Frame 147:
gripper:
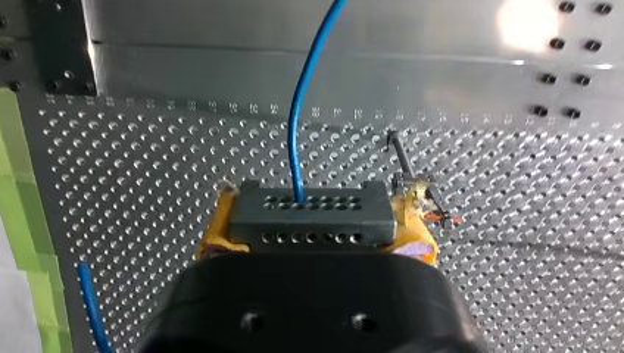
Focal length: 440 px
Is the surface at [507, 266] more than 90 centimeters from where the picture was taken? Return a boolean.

false

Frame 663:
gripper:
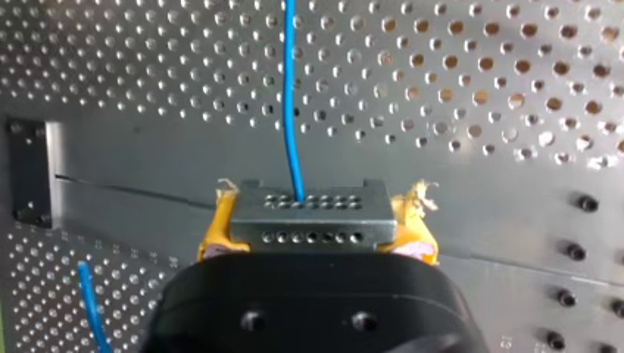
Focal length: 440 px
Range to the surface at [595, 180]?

~25.4 centimeters

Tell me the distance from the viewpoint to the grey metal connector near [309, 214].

~11.4 centimeters

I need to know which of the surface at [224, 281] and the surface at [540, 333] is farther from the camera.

the surface at [540, 333]

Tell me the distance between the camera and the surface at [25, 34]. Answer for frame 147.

~41.0 centimeters

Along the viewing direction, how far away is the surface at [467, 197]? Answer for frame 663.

~28.0 centimeters

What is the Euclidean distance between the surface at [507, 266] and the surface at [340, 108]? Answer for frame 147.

~26.9 centimeters

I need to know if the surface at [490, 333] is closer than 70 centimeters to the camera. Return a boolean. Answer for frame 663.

true

